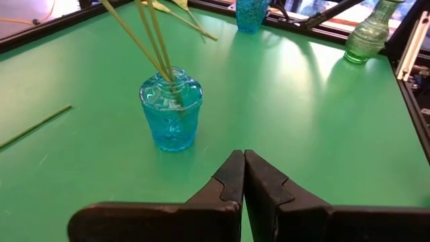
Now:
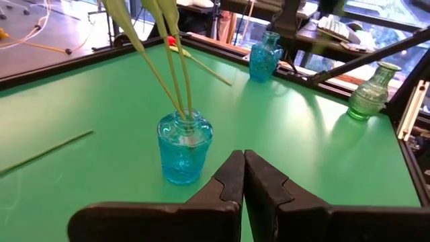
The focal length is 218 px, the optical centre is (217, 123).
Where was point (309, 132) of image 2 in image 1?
[305, 82]
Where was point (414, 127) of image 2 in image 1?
[414, 65]
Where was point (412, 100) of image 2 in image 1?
[413, 35]
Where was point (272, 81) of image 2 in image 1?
[262, 30]
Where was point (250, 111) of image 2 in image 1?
[241, 66]
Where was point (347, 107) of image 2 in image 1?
[343, 52]
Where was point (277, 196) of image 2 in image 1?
on the gripper
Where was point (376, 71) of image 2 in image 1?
[376, 6]
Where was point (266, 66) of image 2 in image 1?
[255, 14]
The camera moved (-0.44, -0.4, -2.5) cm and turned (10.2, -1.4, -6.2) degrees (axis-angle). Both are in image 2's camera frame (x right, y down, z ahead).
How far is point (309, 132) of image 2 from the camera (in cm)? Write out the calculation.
Same point in image 1: (305, 82)
Lens distortion: small
Corrected for the turn = (305, 82) rotated by (-10.2, 1.4, 6.2) degrees = (312, 131)
Disparity in x = 312 − 309 = 3 px, too small to triangulate
Depth by eye ≈ 46.0 cm
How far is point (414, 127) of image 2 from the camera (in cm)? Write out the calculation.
Same point in image 1: (414, 65)
Lens distortion: small
Corrected for the turn = (414, 65) rotated by (-10.2, 1.4, 6.2) degrees = (422, 126)
Disparity in x = 422 − 414 = 8 px, too small to triangulate
Depth by eye ≈ 57.6 cm
